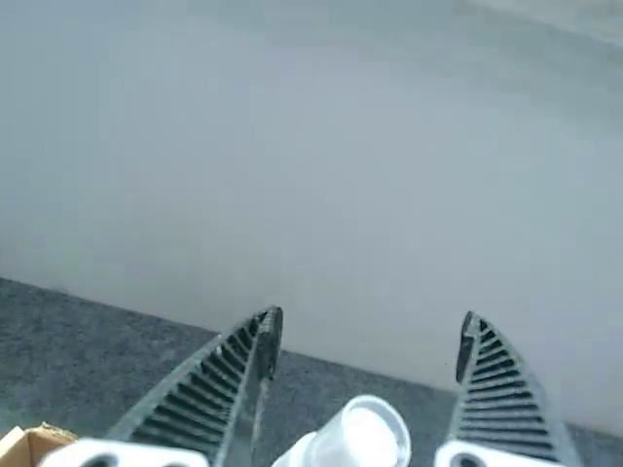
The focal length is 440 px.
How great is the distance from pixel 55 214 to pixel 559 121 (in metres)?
0.310

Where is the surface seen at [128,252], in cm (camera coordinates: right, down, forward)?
(-13.1, 1.2, 29.7)

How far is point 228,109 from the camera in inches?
9.87

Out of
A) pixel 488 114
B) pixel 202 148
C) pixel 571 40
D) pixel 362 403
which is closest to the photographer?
pixel 362 403

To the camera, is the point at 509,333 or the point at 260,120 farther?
the point at 509,333

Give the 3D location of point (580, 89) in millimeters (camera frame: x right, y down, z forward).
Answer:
(133, -75, 226)

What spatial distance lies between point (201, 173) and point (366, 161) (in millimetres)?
100

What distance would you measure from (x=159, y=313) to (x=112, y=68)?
0.166 m

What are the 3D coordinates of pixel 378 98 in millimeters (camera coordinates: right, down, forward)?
(31, -74, 240)

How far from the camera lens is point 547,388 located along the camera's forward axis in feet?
1.034

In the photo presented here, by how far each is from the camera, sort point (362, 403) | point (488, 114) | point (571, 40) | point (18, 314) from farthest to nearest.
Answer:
1. point (18, 314)
2. point (488, 114)
3. point (571, 40)
4. point (362, 403)

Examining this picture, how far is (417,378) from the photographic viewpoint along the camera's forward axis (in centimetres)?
32.2

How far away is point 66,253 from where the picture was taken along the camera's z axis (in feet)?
0.991

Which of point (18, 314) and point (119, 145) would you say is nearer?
point (119, 145)

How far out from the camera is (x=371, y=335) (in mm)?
309

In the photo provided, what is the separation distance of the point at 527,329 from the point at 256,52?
0.244m

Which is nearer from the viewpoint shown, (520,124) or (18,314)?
(520,124)

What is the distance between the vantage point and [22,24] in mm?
240

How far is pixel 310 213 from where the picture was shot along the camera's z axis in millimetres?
274

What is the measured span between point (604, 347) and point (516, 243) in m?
0.103

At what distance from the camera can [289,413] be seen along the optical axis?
27.0 centimetres

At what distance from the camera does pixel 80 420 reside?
0.774 feet

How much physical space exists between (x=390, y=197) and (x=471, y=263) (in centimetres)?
6.8
